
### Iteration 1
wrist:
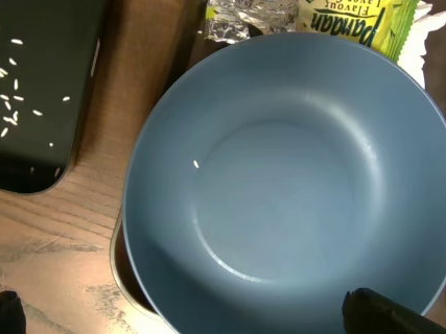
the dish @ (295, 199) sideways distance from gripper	Right by 8.1 centimetres.
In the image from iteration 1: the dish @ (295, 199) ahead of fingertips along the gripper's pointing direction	14.4 centimetres.

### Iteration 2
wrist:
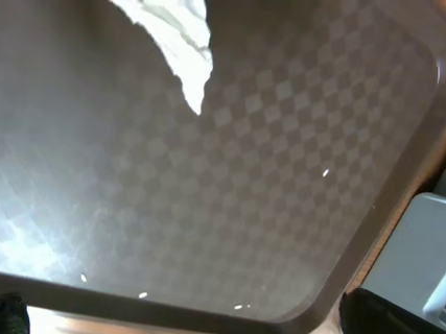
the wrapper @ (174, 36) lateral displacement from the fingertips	Left by 0.4 centimetres.
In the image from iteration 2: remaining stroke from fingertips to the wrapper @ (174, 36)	13.8 centimetres.
